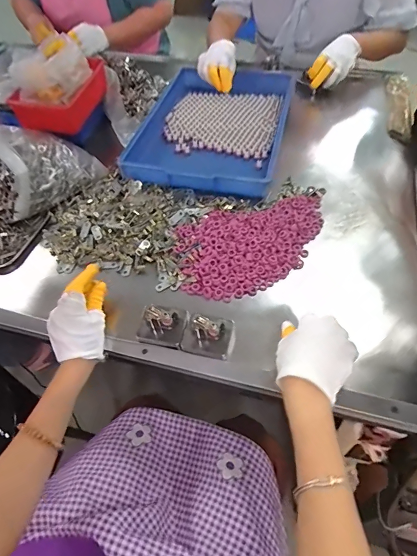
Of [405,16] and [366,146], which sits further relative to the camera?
[366,146]

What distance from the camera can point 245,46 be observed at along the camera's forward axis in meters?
1.13

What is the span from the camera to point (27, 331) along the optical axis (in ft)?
1.84

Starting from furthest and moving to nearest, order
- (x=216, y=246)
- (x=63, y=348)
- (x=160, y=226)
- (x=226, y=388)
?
(x=226, y=388), (x=160, y=226), (x=216, y=246), (x=63, y=348)

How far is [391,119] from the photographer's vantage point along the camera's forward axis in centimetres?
83.8

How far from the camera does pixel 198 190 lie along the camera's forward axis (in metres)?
0.70

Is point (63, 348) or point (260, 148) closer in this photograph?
point (63, 348)

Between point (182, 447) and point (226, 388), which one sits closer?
point (182, 447)

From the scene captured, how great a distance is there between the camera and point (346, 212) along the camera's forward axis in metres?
0.67

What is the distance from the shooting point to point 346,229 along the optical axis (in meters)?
0.65

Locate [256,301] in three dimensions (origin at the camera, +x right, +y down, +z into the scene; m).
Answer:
(0.071, 0.035, 0.572)

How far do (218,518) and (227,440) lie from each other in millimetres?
108

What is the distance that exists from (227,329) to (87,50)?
1.03 m

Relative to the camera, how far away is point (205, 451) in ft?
1.91

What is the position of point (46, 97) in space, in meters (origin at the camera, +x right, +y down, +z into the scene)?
(-0.324, -0.359, 0.762)

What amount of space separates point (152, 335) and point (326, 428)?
253mm

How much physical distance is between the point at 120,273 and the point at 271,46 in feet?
2.94

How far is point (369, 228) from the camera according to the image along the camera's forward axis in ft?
2.14

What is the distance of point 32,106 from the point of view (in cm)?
72.9

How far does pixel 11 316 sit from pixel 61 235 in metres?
0.17

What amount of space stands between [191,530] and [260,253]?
0.39 meters

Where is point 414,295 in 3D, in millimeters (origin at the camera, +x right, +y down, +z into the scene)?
(304, 25, 566)

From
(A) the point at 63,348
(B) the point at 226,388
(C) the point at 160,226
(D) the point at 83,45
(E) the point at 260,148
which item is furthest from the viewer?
(D) the point at 83,45
